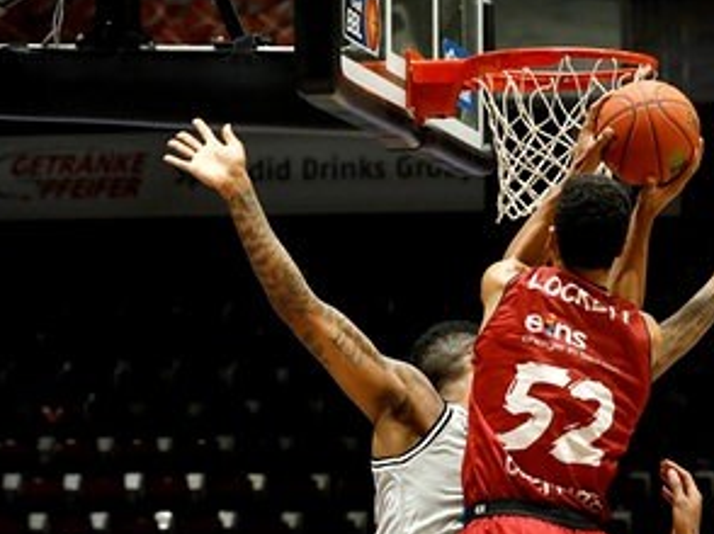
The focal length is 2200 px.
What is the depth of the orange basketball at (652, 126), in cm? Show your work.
Opposite edges: (590, 126), (701, 126)
True span ≈ 26.4 cm
Span in pixels = 701 − 590 = 111 px
Depth = focal length × true span / span in pixels = 2200 × 26.4 / 111 = 523.2 cm
